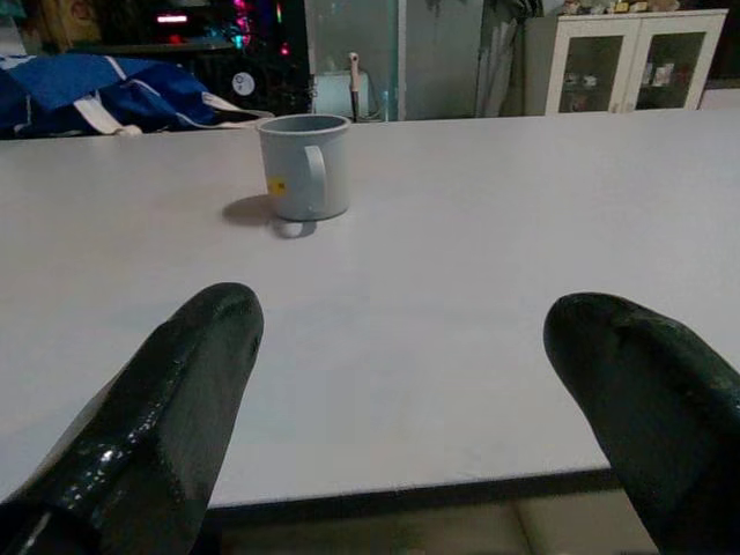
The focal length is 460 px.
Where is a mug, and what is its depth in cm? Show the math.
Pixel: (304, 156)
Edge pixels: (265, 167), (346, 167)
Span in pixels = 346 − 265 = 81 px
Actual span ≈ 7.0 cm
Distance from the camera = focal length × actual span / span in pixels = 460 × 7.0 / 81 = 39.8 cm
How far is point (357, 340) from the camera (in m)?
0.258
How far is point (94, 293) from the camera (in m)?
0.310
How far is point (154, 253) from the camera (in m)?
0.363
